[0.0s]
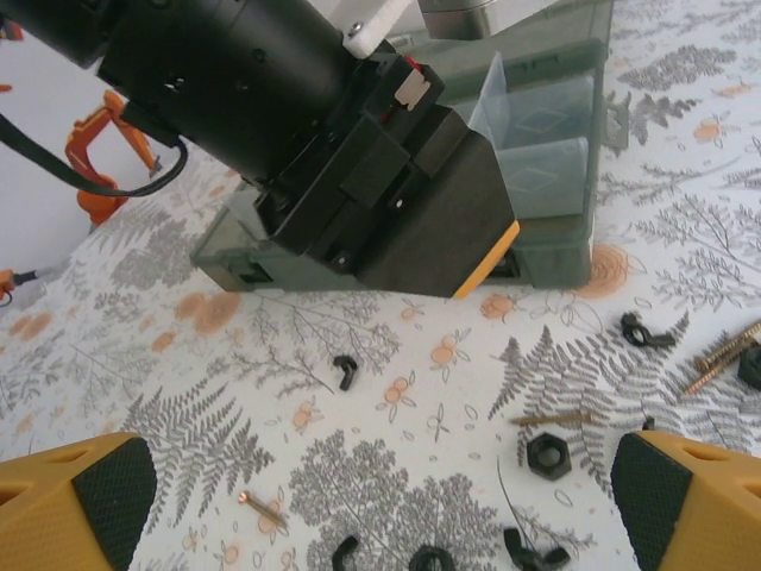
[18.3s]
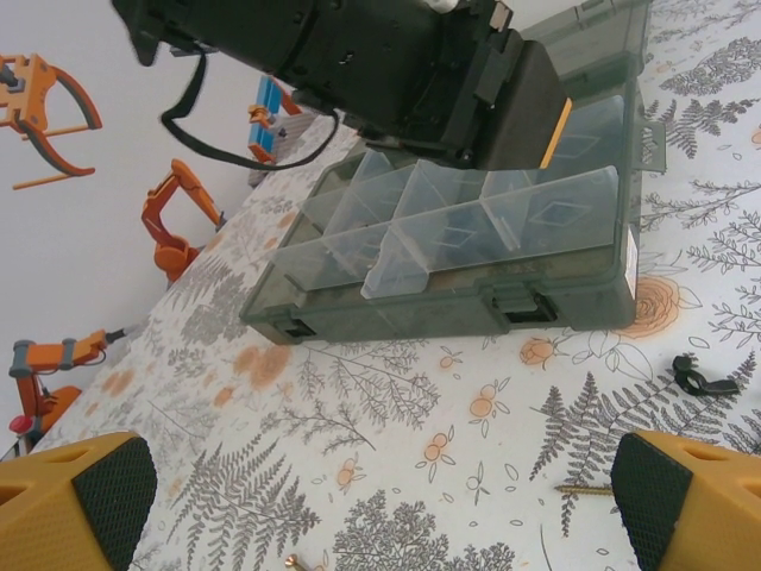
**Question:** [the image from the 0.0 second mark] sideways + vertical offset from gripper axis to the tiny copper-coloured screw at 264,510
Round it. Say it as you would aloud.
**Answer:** left: seven centimetres and down: fifteen centimetres

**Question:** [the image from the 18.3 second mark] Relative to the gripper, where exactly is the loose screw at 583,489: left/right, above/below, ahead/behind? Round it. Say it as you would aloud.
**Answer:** right: nine centimetres, down: ten centimetres and forward: eight centimetres

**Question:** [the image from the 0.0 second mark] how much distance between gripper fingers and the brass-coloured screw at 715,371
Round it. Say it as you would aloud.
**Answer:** nineteen centimetres

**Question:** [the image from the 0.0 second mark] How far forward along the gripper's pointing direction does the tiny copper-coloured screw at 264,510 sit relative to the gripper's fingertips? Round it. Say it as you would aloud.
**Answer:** eleven centimetres

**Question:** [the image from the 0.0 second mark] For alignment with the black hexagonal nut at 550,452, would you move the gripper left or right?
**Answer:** right

